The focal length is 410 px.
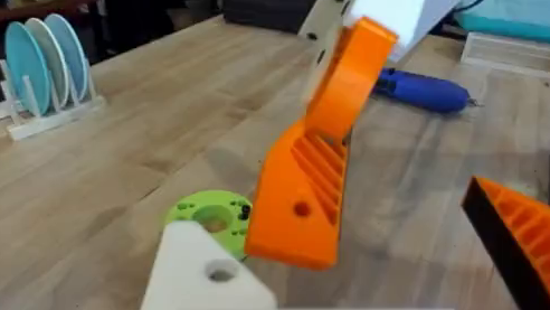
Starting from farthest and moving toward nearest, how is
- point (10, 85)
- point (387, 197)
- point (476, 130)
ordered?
point (476, 130), point (10, 85), point (387, 197)

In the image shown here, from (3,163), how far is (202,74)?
0.33 metres

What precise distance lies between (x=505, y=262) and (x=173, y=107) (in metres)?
0.53

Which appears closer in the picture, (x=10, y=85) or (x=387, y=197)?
(x=387, y=197)

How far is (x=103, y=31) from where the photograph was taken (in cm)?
281.8

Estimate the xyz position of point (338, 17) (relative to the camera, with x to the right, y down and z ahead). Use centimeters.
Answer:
(3.9, -8.5, 25.5)

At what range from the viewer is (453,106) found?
1.981 ft

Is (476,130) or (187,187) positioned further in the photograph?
(476,130)

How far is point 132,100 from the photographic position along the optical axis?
0.61m

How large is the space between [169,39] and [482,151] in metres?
0.61

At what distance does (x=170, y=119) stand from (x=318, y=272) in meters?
0.32

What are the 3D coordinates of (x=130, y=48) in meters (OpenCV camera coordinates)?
(-0.929, -0.681, 2.641)

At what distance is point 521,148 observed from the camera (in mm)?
547

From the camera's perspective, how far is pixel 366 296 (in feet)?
1.12

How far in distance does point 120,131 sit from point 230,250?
27.4 cm

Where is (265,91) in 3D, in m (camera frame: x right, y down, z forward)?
(-0.015, -0.102, 0.659)

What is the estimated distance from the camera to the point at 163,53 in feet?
2.53

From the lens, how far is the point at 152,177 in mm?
463

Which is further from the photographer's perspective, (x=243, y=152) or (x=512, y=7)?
(x=512, y=7)

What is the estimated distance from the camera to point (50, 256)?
0.36 meters

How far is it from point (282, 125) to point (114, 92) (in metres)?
0.27

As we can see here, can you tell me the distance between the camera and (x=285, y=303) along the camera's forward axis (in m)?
0.33

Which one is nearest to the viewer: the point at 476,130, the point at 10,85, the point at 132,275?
the point at 132,275
